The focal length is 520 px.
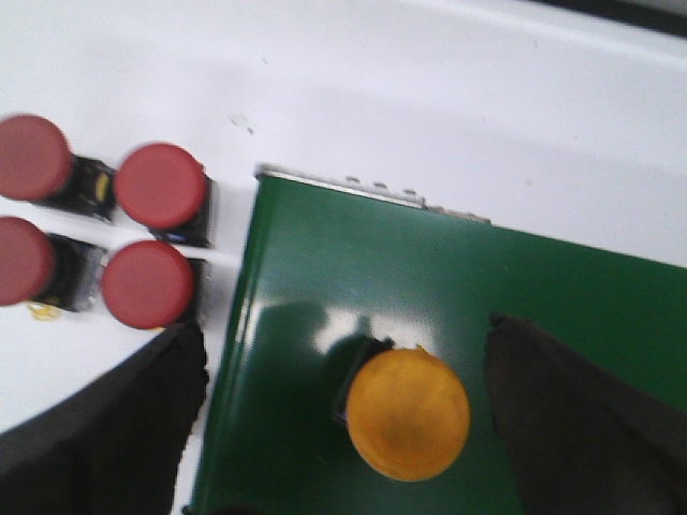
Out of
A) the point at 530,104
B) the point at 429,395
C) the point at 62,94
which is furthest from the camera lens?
the point at 530,104

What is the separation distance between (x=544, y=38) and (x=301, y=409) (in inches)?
10.98

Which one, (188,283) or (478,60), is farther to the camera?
(478,60)

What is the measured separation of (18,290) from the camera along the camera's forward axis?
0.729 ft

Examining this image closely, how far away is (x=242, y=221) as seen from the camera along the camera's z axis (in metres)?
0.310

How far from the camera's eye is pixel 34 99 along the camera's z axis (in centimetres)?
30.9

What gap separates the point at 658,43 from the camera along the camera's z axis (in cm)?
35.4

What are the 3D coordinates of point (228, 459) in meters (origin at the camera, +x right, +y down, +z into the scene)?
(-0.049, 0.095, 0.223)

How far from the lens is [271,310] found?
0.235m

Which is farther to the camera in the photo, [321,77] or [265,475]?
[321,77]

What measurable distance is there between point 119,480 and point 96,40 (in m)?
0.306

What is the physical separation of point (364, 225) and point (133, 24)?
0.656 feet

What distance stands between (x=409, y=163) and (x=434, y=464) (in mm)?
198

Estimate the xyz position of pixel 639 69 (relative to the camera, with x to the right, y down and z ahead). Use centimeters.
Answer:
(19.4, -10.8, 34.9)

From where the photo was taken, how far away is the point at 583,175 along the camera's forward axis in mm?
332

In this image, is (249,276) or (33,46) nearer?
(249,276)

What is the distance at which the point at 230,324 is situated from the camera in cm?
23.7

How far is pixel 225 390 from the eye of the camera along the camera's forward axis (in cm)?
22.9

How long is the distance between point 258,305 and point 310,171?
0.361 ft

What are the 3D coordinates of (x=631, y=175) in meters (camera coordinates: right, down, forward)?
(0.181, -0.037, 0.335)

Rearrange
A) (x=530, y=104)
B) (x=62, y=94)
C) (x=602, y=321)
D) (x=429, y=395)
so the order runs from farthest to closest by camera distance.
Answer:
(x=530, y=104) > (x=62, y=94) > (x=602, y=321) > (x=429, y=395)

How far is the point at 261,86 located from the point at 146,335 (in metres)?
0.161

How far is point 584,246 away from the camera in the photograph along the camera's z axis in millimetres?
251
